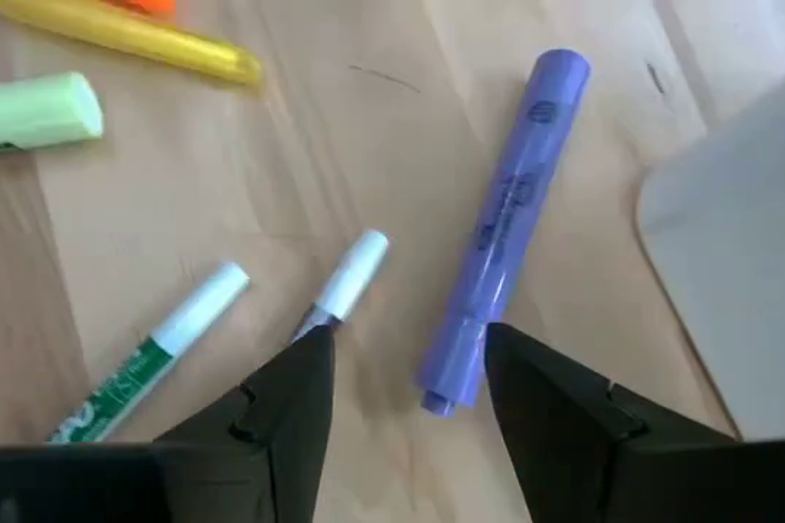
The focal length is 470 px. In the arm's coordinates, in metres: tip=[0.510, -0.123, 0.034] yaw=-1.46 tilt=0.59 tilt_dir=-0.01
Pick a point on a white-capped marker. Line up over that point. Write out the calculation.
White-capped marker: at (339, 284)
Spot straight below the gripper: (395, 349)
Offset right in the picture ~ -0.017 m
Offset up in the picture ~ 0.019 m
Picture right, in the arm's axes = (cos(yaw), sin(yaw)) = (cos(-1.46), sin(-1.46)) = (0.111, -0.994)
Picture up, in the arm's axes = (-sin(yaw), cos(yaw)) = (0.994, 0.111)
Move = offset right * picture right + offset up * picture up = -0.017 * (0.111, -0.994) + 0.019 * (0.994, 0.111) = (0.017, 0.019) m
New position = tip + move = (0.510, -0.123) + (0.017, 0.019) = (0.527, -0.104) m
Distance to move = sqrt(0.017**2 + 0.019**2) = 0.025 m
Lined up before moving (within 0.02 m)? 0.025 >= 0.02, so no
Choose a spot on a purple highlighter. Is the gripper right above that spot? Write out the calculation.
Purple highlighter: at (500, 231)
Spot straight below the gripper: (395, 349)
Offset right in the picture ~ 0.031 m
Offset up in the picture ~ 0.035 m
Picture right, in the arm's axes = (cos(yaw), sin(yaw)) = (cos(-1.46), sin(-1.46)) = (0.111, -0.994)
Picture up, in the arm's axes = (-sin(yaw), cos(yaw)) = (0.994, 0.111)
Move = offset right * picture right + offset up * picture up = 0.031 * (0.111, -0.994) + 0.035 * (0.994, 0.111) = (0.038, -0.027) m
New position = tip + move = (0.510, -0.123) + (0.038, -0.027) = (0.548, -0.150) m
Distance to move = sqrt(0.038**2 + (-0.027)**2) = 0.047 m
Lined up (within 0.02 m)? 0.047 >= 0.02, so no
